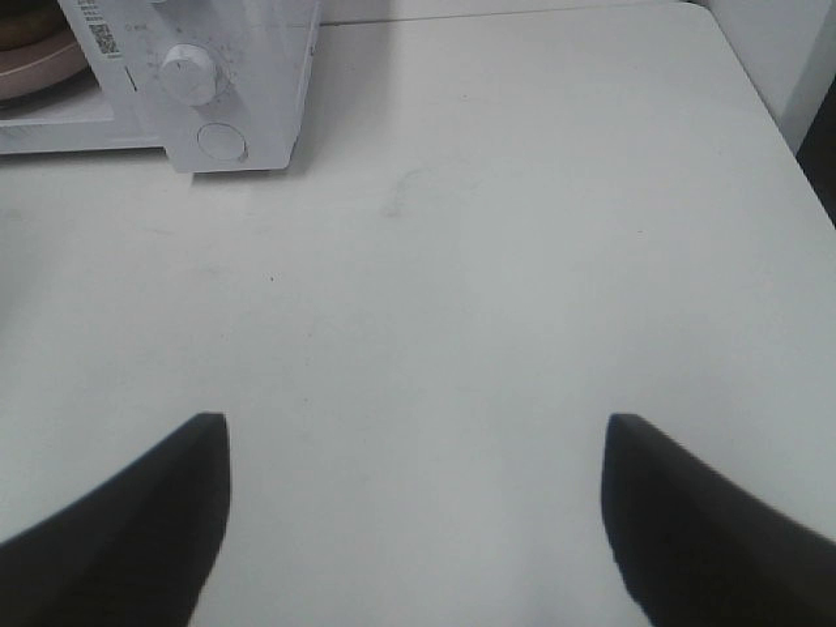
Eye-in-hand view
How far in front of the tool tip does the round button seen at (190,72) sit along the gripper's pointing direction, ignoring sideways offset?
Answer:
Roughly 14.1 in.
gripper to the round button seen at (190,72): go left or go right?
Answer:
Left.
